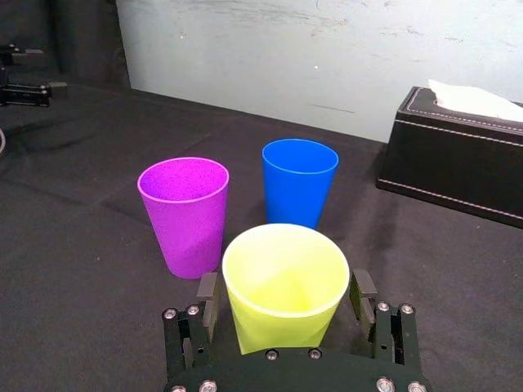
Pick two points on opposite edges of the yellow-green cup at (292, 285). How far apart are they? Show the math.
Physical size ≈ 6.1 cm
Edge pixels: (227, 292), (349, 280)
Apparent size = √((349 - 227)² + (292 - 280)²) = 123 px
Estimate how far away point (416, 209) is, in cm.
35.4
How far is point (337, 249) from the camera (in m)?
0.17
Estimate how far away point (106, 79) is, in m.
0.89
